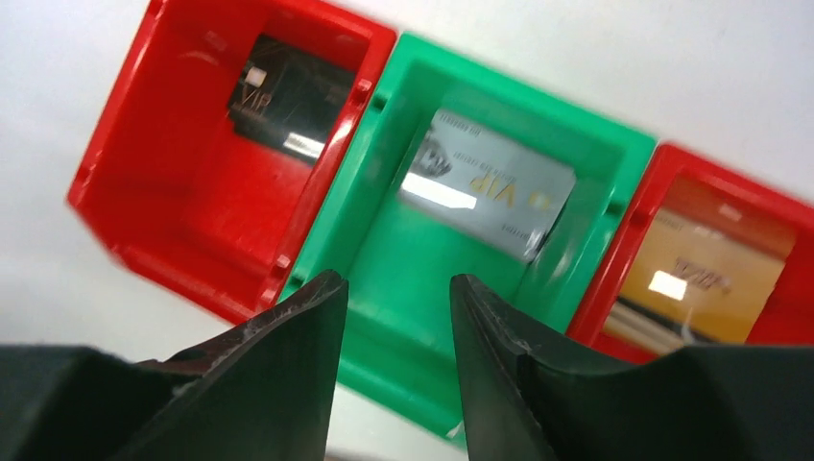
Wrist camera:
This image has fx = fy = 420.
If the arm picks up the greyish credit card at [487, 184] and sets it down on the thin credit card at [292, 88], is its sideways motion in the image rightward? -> no
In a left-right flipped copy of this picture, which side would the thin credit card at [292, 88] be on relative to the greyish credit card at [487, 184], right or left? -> right
